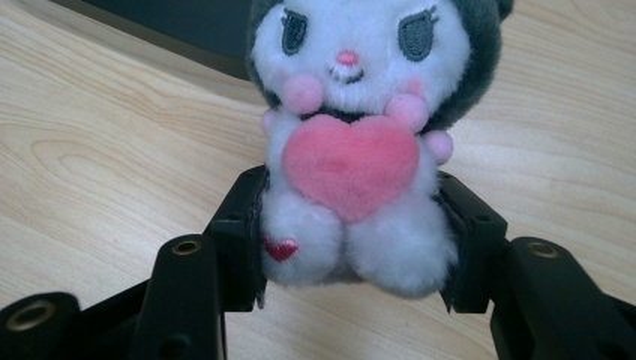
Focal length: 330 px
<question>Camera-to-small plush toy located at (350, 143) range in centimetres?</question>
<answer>About 6.4 centimetres.</answer>
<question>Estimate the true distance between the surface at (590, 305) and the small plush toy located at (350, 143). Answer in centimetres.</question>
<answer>About 4.8 centimetres, straight-line.</answer>
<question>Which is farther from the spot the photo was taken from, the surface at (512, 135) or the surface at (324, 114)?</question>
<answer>The surface at (512, 135) is further.</answer>
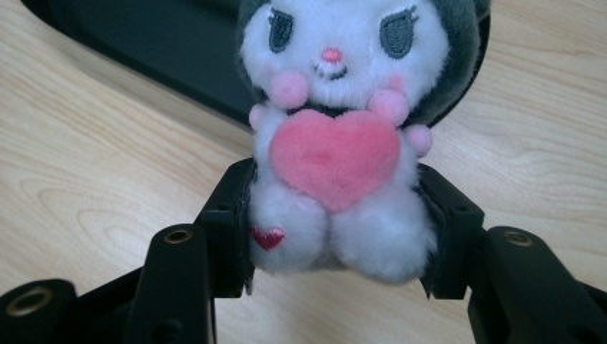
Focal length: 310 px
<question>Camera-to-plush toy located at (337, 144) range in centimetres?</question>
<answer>About 6.3 centimetres.</answer>
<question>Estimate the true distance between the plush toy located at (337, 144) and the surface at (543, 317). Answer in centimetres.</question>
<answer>About 4.3 centimetres, straight-line.</answer>
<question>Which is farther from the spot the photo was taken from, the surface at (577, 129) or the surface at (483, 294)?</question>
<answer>The surface at (577, 129) is further.</answer>
